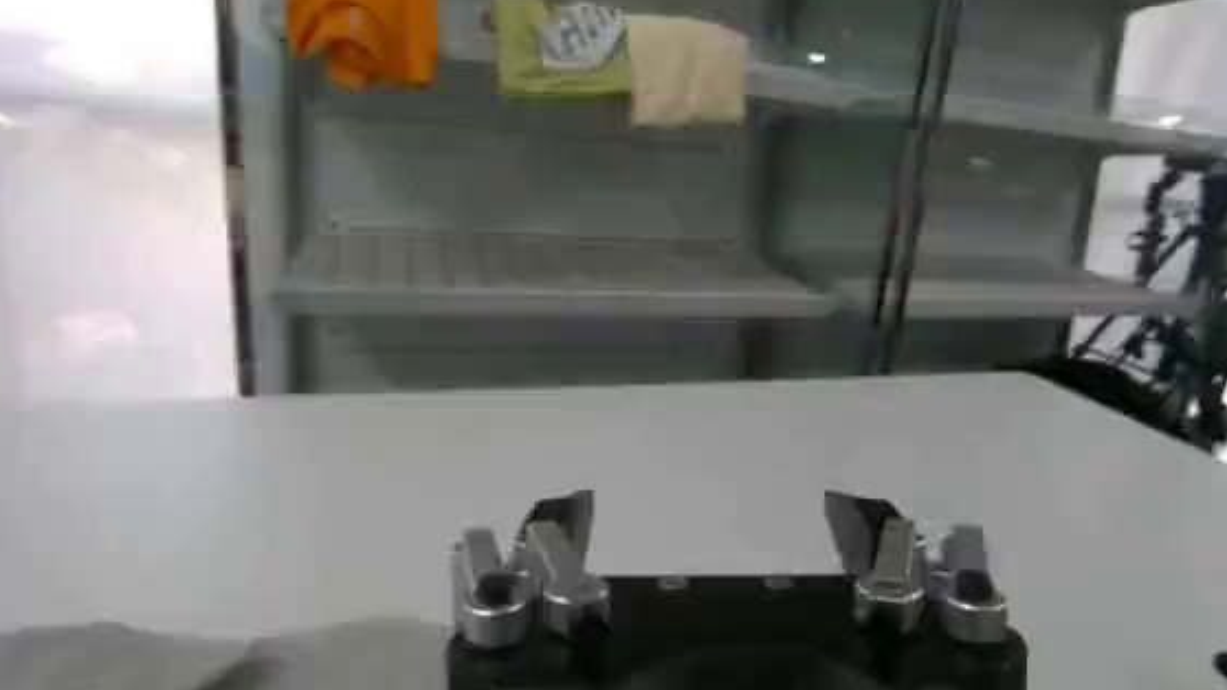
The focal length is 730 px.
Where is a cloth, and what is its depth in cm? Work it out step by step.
Position in the image: (361, 3)
Edge pixels: (289, 25), (436, 25)
Size in the image = 436 - 289 = 147 px
True size: about 17.9 cm
Depth = focal length * true size / size in the image = 730 * 17.9 / 147 = 88.9 cm
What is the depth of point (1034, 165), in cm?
181.6
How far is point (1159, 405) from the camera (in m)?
1.485
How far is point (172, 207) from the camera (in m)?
1.436
